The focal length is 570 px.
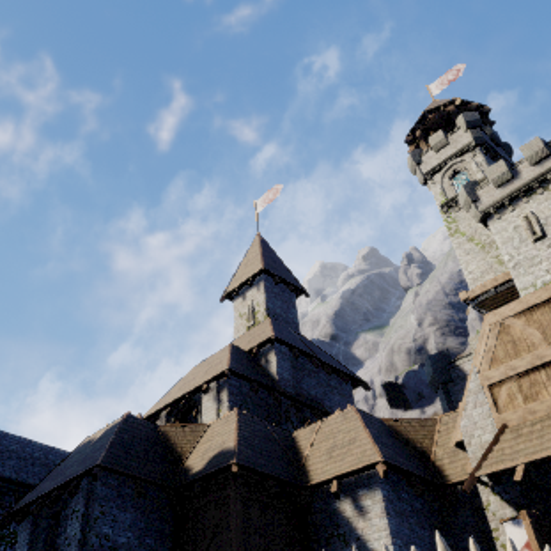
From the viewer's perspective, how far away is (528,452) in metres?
14.7

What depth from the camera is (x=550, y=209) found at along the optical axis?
137ft

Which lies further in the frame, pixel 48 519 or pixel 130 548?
pixel 48 519

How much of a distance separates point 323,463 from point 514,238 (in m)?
28.7

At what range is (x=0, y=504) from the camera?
2881cm

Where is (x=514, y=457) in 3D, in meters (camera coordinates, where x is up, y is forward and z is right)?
(-4.31, 14.84, 5.40)

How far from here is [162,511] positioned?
1856 centimetres

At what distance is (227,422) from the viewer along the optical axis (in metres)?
20.9

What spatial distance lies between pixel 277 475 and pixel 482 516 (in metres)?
6.08

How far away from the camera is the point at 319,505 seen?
1889 centimetres

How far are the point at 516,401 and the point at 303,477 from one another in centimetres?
713

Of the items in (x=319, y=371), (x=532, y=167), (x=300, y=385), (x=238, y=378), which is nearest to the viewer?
(x=238, y=378)

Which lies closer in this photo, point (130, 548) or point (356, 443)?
point (130, 548)

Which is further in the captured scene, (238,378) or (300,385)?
(300,385)

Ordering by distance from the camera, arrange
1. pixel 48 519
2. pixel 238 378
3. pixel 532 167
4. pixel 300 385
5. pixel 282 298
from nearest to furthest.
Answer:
pixel 48 519
pixel 238 378
pixel 300 385
pixel 282 298
pixel 532 167

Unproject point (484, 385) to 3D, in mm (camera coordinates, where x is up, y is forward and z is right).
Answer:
(-2980, 16868, 5410)

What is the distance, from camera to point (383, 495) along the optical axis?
57.8ft

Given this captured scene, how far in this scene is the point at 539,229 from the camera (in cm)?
4151

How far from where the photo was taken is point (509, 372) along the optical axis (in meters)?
16.5

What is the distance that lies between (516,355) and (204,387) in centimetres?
1297

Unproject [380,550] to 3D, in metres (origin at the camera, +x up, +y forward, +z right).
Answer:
(-7.70, 16.88, 2.72)

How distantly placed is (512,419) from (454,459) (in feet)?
15.2

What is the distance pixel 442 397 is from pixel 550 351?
19.5 meters
